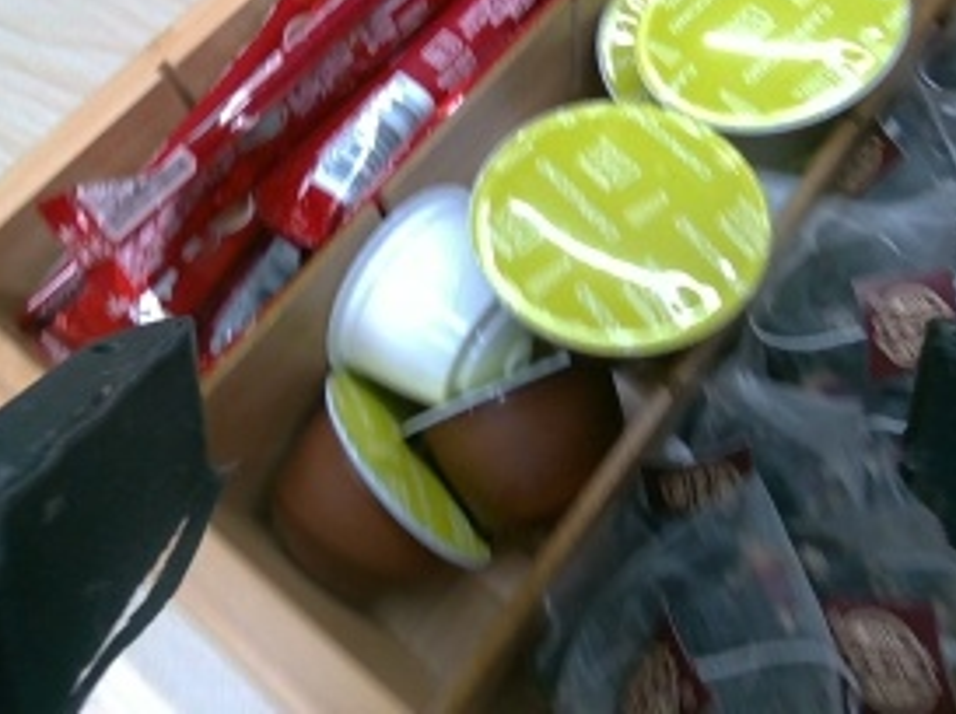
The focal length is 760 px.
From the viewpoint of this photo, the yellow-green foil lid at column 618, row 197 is 14 cm away.
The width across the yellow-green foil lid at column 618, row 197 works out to 5 cm.
